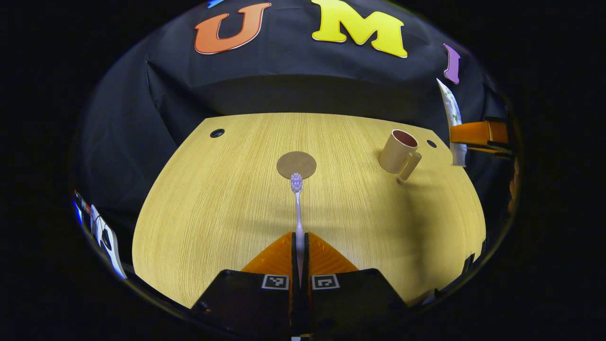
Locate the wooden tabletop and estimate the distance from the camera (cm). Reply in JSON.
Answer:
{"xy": [227, 222], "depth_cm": 24.7}

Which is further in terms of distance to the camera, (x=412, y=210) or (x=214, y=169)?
(x=214, y=169)

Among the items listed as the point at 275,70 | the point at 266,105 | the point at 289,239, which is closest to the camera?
the point at 289,239

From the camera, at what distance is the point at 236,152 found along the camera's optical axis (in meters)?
0.390

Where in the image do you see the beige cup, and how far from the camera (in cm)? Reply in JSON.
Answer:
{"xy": [399, 152], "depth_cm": 28.5}

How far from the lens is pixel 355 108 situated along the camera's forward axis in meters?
0.524

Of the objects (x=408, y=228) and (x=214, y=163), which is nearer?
(x=408, y=228)

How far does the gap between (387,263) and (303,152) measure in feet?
1.138

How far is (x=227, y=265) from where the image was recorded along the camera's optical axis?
0.617ft

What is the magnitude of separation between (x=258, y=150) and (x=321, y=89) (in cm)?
33.1

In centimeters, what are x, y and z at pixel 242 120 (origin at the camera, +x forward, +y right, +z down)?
(49.9, -22.4, -22.0)

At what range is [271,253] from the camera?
0.342 feet

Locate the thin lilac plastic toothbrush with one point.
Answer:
[297,209]

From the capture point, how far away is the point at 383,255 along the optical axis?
0.206 meters

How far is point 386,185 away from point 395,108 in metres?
0.445

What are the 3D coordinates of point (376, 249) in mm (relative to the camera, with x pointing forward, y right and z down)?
(217, 134, 161)

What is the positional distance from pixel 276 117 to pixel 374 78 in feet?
1.349

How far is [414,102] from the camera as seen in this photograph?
0.455 metres

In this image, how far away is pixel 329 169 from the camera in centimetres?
35.3

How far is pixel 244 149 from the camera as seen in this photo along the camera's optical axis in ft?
1.309
